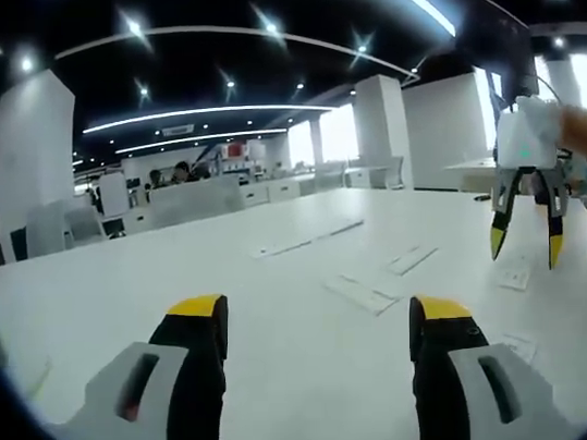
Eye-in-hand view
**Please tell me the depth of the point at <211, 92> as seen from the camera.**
3.80 m

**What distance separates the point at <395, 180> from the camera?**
3.58 m

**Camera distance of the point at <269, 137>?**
5.51 m

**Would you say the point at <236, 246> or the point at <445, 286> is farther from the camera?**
the point at <236, 246>

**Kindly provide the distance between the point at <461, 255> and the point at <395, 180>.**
3.66 m

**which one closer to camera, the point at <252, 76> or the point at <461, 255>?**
the point at <461, 255>

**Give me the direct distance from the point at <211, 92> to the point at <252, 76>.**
0.89 m

